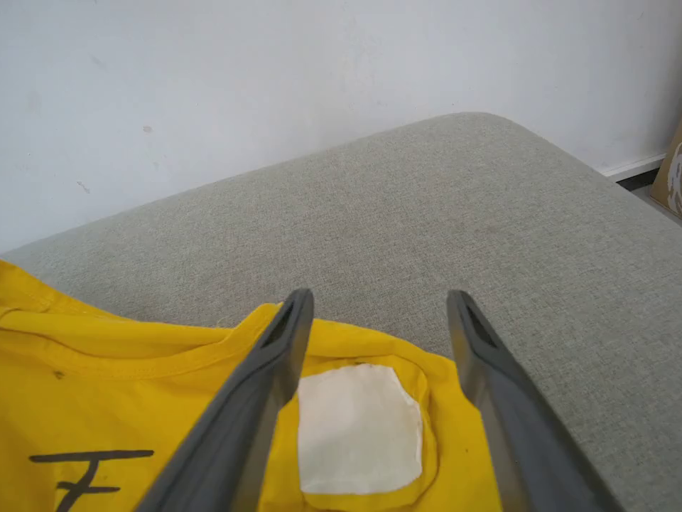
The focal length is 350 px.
What is the distance between the camera and the white wall at x=212, y=70?
1) 45 cm
2) 23 cm
1) 45 cm
Distance of point x=180, y=161 from the lens?
1) 32 cm
2) 52 cm
3) 86 cm
2) 52 cm
Which is nearest the camera out of point x=554, y=180 and the garment at x=105, y=369?
1) the garment at x=105, y=369
2) point x=554, y=180
1) the garment at x=105, y=369
What distance is point x=192, y=199 from the camera at?
1) 39 cm
2) 19 cm
1) 39 cm
